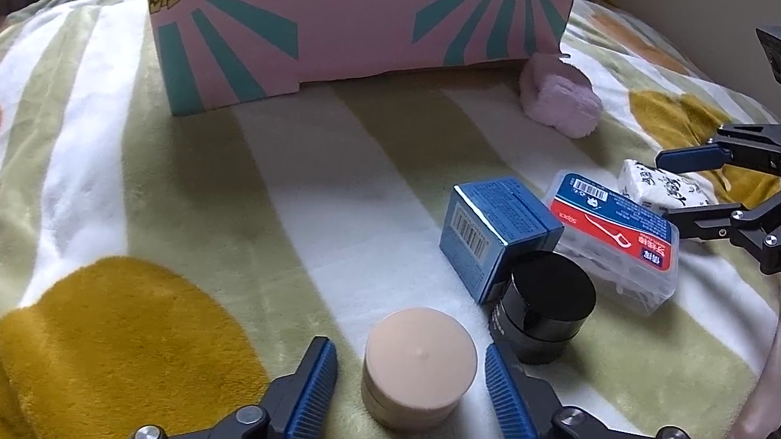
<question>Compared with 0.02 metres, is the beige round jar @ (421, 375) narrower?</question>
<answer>No</answer>
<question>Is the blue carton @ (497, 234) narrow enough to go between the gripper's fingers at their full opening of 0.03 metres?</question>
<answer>No</answer>
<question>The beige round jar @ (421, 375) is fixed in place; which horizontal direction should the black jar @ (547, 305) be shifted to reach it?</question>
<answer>Left</answer>
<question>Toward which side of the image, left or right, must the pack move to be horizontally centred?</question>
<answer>Left</answer>
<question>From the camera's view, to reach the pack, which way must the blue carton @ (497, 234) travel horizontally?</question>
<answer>Right</answer>
